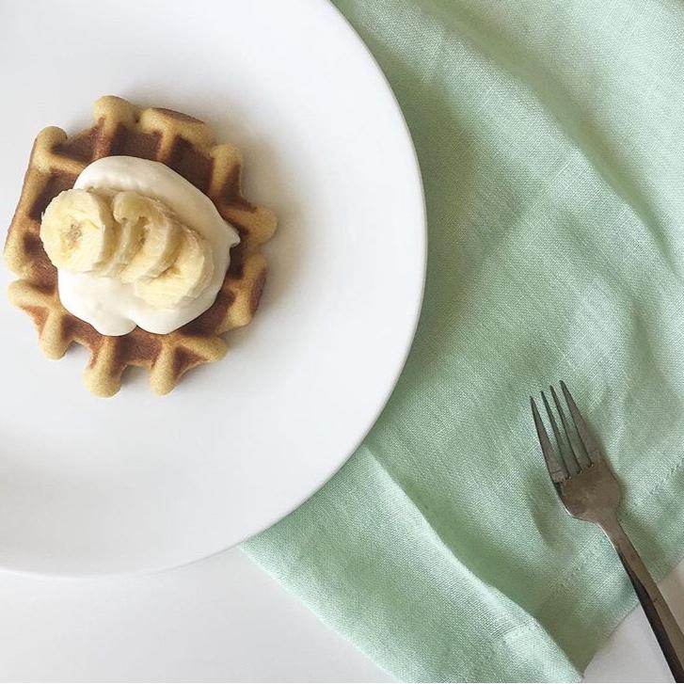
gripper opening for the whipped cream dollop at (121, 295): 6.8 centimeters
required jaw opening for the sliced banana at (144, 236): 3.1 centimeters
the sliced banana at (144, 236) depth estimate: 43.6 centimeters
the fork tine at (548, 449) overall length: 3.7 centimeters
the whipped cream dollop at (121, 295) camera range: 45.6 centimeters
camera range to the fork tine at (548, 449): 47.2 centimeters
